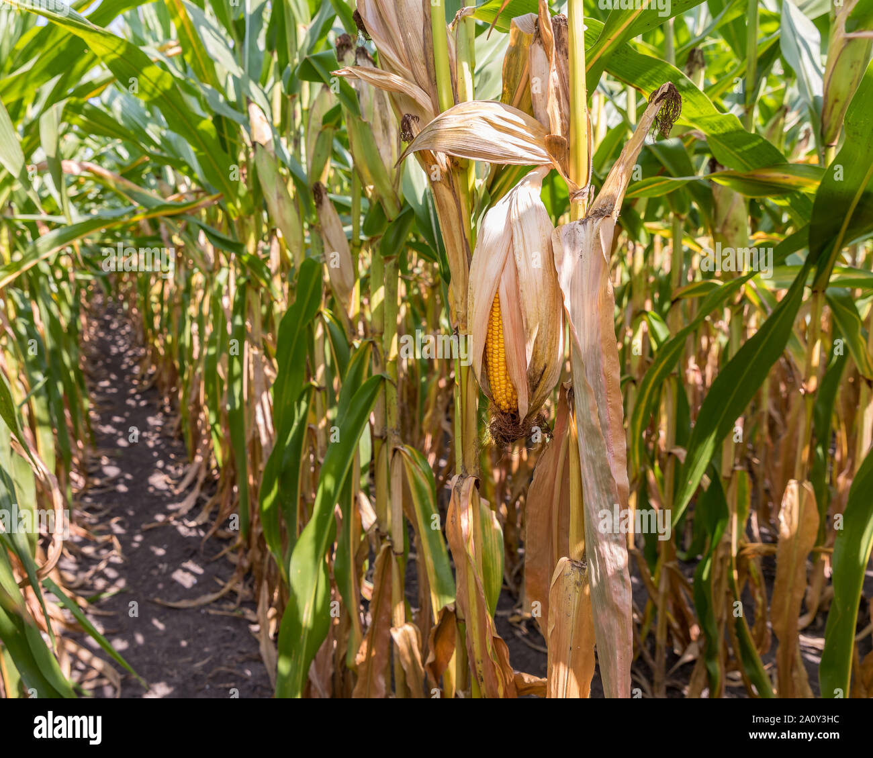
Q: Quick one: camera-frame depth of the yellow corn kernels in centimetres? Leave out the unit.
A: 93.3
